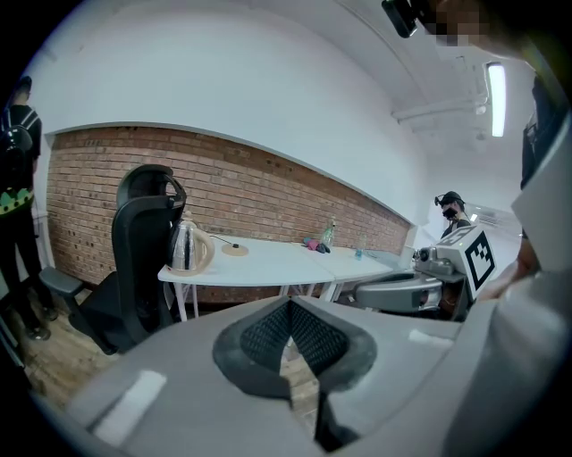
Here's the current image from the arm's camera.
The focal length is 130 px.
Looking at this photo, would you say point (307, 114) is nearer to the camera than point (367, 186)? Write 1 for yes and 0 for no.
1

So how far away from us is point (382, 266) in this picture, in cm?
108.9

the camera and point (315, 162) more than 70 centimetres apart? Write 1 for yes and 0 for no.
1

